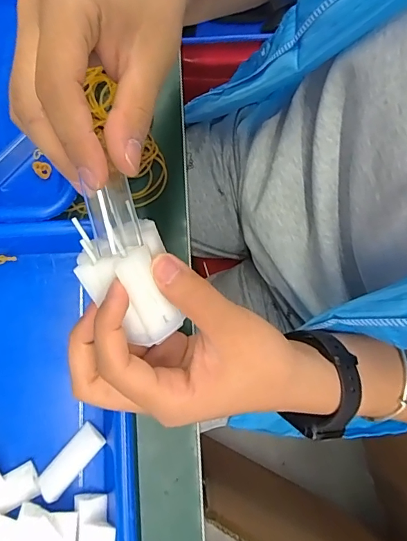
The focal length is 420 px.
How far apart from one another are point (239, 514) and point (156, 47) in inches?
24.06

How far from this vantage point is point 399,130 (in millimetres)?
246

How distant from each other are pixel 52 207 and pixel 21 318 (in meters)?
0.084

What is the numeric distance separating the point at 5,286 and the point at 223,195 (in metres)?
0.284

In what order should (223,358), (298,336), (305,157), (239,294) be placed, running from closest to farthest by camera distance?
1. (223,358)
2. (298,336)
3. (305,157)
4. (239,294)

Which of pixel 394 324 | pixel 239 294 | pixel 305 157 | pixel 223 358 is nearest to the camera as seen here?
pixel 223 358

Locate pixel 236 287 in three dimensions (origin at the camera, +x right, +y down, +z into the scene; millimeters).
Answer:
(37, 14, 528)

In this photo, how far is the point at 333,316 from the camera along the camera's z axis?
0.296m

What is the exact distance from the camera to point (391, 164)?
258 millimetres

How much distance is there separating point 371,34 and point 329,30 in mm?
24

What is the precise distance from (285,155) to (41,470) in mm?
312

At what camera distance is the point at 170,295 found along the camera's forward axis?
0.204 m

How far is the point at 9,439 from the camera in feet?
0.947

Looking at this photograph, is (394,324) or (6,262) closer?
(394,324)

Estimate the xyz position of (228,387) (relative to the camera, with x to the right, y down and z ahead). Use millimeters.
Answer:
(11, 55, 221)

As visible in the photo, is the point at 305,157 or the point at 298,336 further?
the point at 305,157

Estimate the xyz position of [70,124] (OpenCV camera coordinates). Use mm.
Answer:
(-53, -59, 153)

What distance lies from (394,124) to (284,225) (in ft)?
0.545

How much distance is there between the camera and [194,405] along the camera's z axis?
0.711 feet

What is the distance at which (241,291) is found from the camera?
19.88 inches

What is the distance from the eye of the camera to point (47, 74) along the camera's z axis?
14.6 centimetres

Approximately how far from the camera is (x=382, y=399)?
0.294 meters

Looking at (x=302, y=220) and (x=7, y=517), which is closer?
(x=7, y=517)
